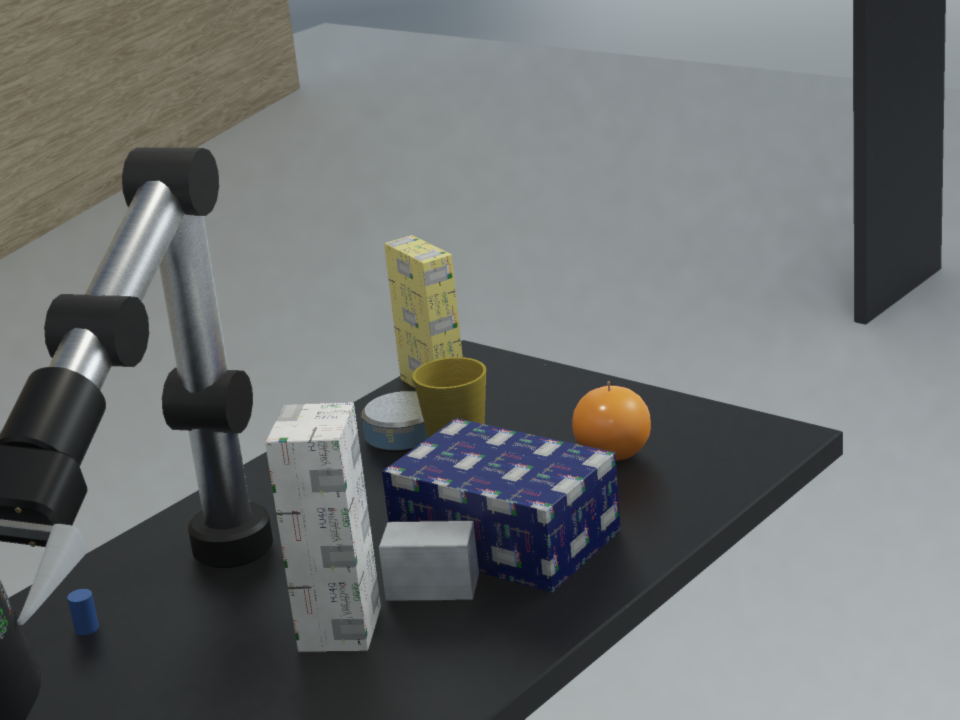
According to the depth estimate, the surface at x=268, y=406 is 4.2 m from the camera.
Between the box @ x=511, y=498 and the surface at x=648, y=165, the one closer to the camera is the box @ x=511, y=498.
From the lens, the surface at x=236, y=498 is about 1.7 m away.
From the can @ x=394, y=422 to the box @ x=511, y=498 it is 0.3 m.
